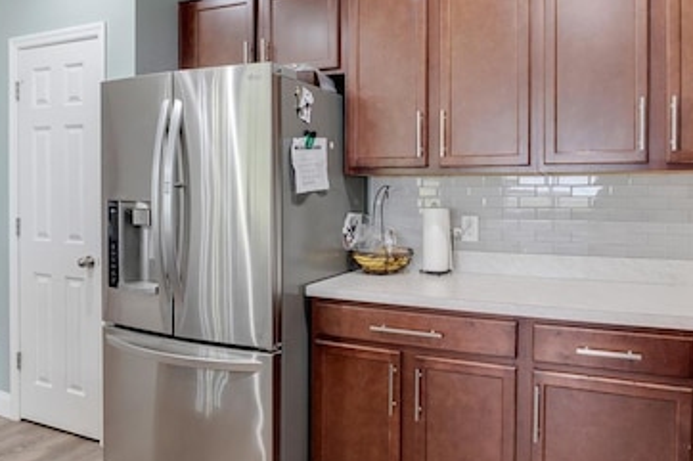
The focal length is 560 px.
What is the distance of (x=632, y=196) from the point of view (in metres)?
2.36

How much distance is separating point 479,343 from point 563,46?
1.18 m

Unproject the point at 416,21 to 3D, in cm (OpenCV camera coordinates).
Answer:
(30, -90, 236)

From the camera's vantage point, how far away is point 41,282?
3119 millimetres

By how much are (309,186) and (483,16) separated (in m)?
1.00

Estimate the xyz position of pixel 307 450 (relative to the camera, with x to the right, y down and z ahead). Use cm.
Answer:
(-16, 91, 236)

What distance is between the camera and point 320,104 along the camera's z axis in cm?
238

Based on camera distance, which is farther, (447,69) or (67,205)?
(67,205)

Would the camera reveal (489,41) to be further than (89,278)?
No

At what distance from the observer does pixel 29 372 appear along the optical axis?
10.5ft

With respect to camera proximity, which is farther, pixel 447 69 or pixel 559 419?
pixel 447 69

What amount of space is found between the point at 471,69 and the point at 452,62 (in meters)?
0.09

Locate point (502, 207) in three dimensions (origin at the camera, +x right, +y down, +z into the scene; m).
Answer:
(0.73, -0.11, 2.59)

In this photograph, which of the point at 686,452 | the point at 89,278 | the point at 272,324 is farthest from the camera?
the point at 89,278

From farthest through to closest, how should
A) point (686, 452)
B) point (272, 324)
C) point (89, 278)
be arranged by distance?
point (89, 278), point (272, 324), point (686, 452)

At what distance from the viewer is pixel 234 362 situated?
2.17 m

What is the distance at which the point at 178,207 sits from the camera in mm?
2263

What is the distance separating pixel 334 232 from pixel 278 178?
1.63ft

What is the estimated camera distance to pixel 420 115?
238 cm

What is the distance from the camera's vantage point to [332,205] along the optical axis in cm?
251

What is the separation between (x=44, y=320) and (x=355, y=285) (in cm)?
189

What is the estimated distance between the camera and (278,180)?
2.13 meters

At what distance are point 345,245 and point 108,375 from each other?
3.94 feet
